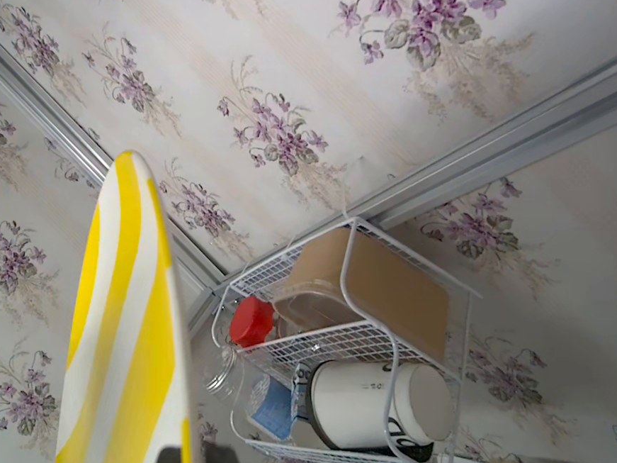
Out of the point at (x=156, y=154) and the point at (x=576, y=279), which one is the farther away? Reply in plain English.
The point at (x=156, y=154) is the more distant one.
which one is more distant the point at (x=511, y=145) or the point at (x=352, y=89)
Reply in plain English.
I think the point at (x=352, y=89).
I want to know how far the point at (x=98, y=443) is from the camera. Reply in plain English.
It's 5.5 inches away.
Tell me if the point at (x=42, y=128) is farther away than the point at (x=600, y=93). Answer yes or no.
yes
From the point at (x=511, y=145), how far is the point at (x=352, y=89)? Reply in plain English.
approx 6.1 inches
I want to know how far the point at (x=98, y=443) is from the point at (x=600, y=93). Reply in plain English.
About 13.6 inches, straight-line.
